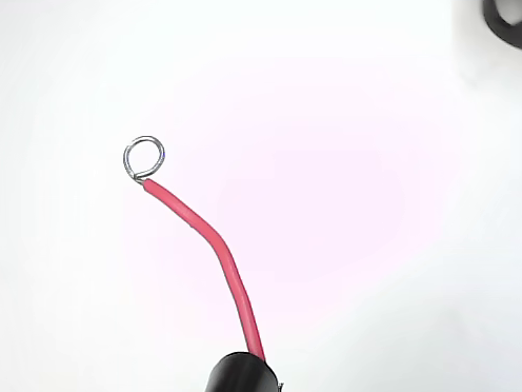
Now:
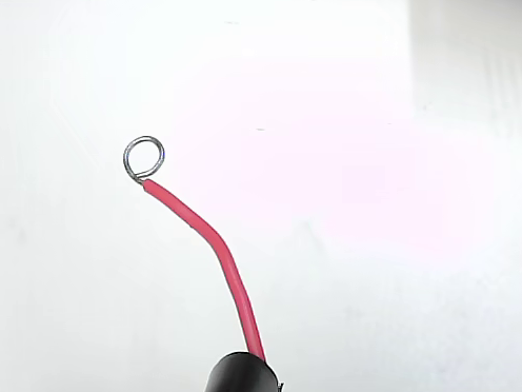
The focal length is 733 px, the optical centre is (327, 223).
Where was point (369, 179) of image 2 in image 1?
[517, 274]
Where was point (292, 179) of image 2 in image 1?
[449, 273]
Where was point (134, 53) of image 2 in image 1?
[303, 145]
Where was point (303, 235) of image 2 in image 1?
[457, 324]
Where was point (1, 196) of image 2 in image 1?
[175, 274]
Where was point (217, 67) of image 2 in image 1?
[382, 164]
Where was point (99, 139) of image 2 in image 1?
[271, 227]
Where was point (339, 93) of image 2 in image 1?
[493, 192]
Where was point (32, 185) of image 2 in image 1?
[206, 267]
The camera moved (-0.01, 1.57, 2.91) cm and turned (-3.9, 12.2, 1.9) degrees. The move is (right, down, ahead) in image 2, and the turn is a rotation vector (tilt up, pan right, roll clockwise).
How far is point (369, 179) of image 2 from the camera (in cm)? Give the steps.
Match in image 1: (517, 274)
Lens distortion: too large to triangulate
Depth by eye: about 26.7 cm
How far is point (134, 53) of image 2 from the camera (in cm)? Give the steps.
Match in image 1: (303, 145)
Lens distortion: too large to triangulate
Depth by eye: about 28.7 cm
